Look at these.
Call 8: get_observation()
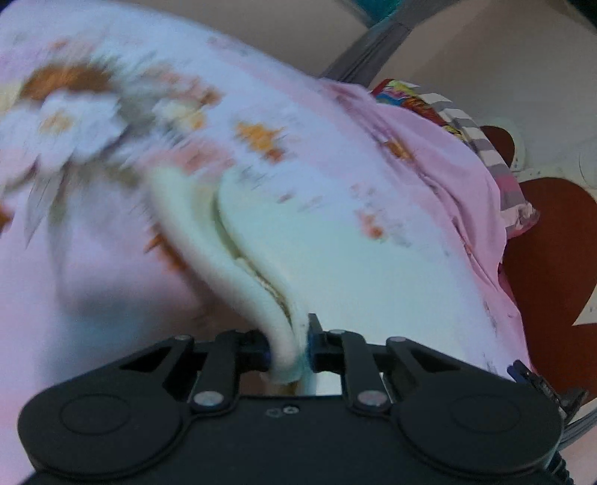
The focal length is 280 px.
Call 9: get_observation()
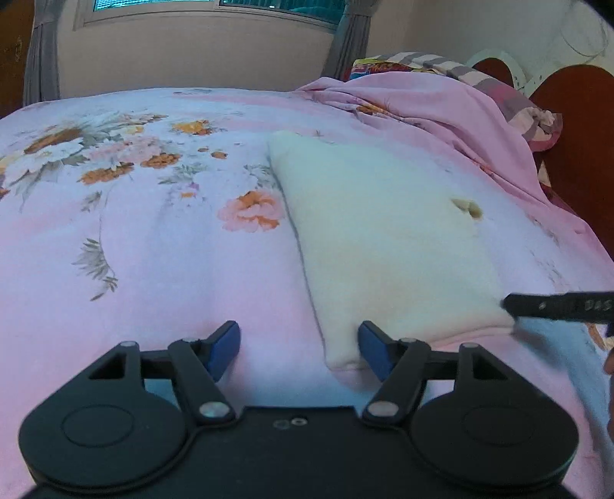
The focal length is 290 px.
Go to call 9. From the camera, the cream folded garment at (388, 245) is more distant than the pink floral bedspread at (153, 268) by 30 mm.
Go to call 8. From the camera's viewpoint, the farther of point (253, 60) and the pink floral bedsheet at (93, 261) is point (253, 60).
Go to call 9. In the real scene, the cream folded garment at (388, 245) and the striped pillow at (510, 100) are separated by 770 mm, point to point.
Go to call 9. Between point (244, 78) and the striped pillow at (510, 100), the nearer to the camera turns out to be the striped pillow at (510, 100).
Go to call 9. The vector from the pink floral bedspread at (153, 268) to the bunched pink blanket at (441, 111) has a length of 675 mm.
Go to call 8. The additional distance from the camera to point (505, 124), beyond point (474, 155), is 298 mm.
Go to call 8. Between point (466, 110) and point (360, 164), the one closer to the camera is point (360, 164).
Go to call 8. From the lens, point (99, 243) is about 141 mm away.
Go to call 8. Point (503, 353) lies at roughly 510 mm from the camera.
